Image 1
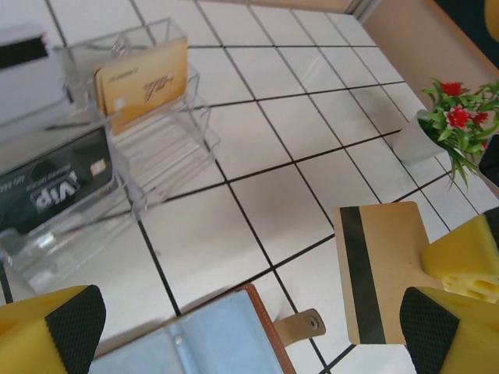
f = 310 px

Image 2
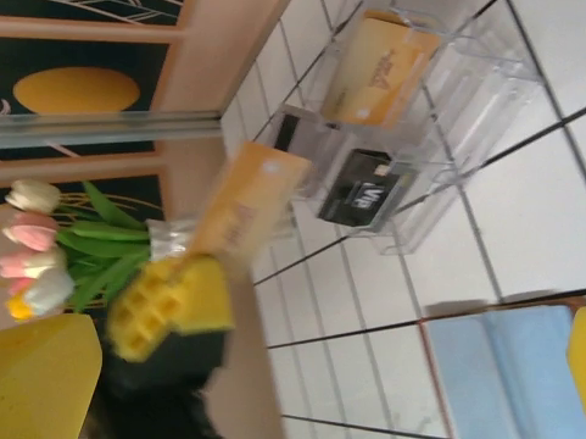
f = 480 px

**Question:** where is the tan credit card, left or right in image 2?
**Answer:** Right.

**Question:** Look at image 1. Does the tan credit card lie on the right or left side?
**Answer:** Left.

